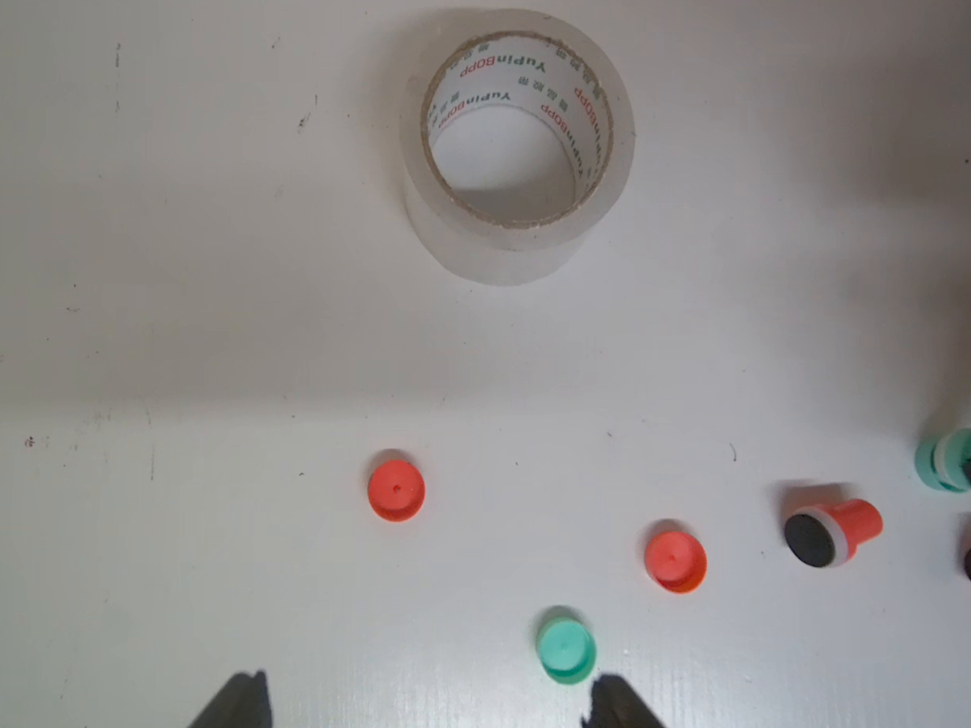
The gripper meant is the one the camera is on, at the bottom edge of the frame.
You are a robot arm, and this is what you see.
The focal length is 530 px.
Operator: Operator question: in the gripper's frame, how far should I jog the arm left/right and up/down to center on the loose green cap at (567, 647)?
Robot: It's 6.3 centimetres right and 11.6 centimetres down.
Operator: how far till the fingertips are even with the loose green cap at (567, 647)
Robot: I'd say 10.7 centimetres.
